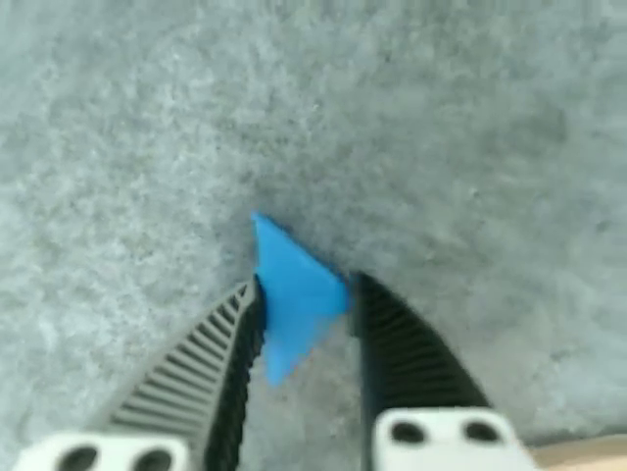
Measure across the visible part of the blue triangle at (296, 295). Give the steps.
Real size ≈ 2.2 cm
Edges: (264, 299), (348, 291)
Size in pixels = √((348 - 264)² + (299 - 291)²) = 84 px
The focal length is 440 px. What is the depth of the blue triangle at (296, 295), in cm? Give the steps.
Depth = focal length × real size / size in pixels = 440 × 2.2 / 84 = 11.5 cm
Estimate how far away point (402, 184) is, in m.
0.115
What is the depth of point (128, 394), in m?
0.084
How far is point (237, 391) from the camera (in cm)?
9.3
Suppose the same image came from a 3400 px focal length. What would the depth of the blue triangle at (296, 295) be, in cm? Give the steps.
Depth = focal length × real size / size in pixels = 3400 × 2.2 / 84 = 89.0 cm
